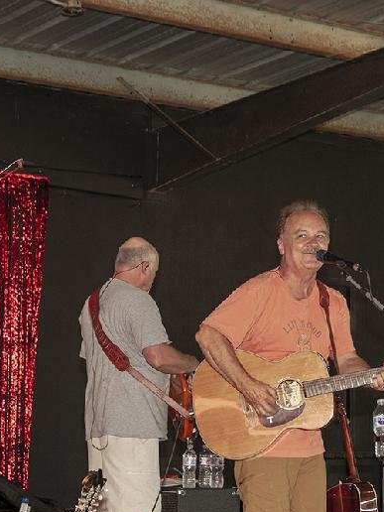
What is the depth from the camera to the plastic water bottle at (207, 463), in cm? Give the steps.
Opposite edges: (205, 444), (205, 488)
True span parallel to the image plane ≈ 27.4 cm
Span in the image = 488 − 444 = 44 px
Focal length ≈ 1180 px
Distance = focal length × true span / span in the image = 1180 × 27.4 / 44 = 734.8 cm
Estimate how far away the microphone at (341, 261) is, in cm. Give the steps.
Opposite edges: (316, 254), (360, 265)
True span parallel to the image plane ≈ 17.4 cm
Span in the image = √((360 − 316)² + (265 − 254)²) = 45 px
Distance = focal length × true span / span in the image = 1180 × 17.4 / 45 = 456.3 cm
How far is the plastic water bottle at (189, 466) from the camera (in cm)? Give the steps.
Opposite edges: (189, 438), (189, 488)
True span parallel to the image plane ≈ 30.4 cm
Span in the image = 488 − 438 = 50 px
Distance = focal length × true span / span in the image = 1180 × 30.4 / 50 = 717.4 cm
